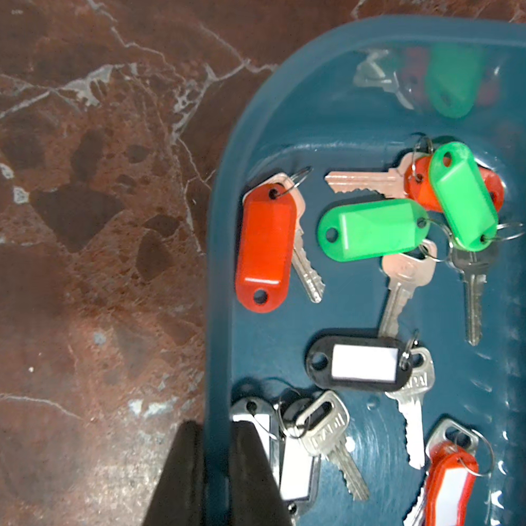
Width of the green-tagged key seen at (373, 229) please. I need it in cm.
about 2.1 cm
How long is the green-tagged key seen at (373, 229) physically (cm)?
about 4.9 cm
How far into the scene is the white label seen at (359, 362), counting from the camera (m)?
about 0.152 m
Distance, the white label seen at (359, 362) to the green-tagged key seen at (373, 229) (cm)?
about 5.3 cm
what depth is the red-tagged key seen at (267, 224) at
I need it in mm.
about 141 mm
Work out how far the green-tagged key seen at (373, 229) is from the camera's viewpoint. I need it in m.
about 0.148 m
